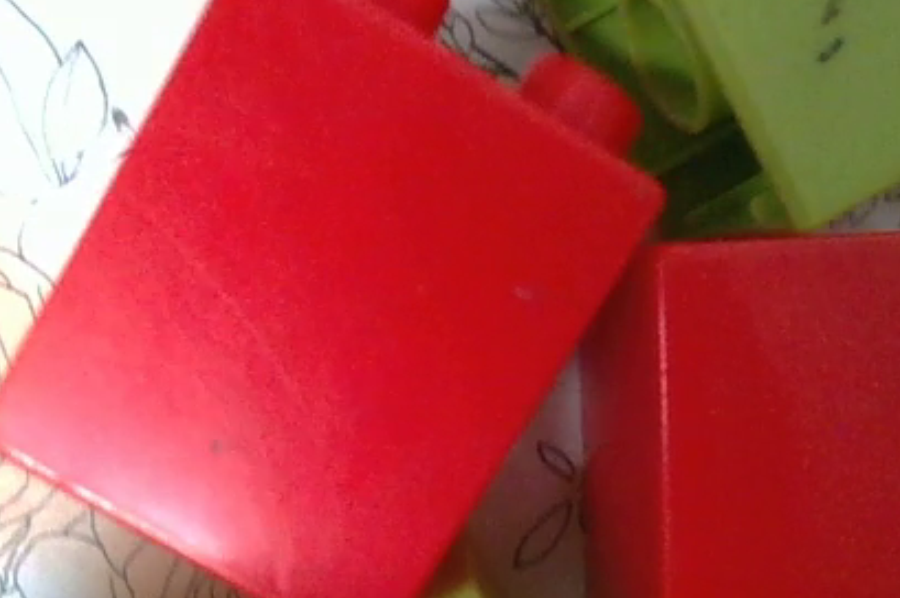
With the gripper opened to 2 cm, will the red block at x=342, y=267 fit between the fingers? No
How far away from the viewer does the red block at x=342, y=267 sit, in centimeters? Roughly is fine. 6 cm
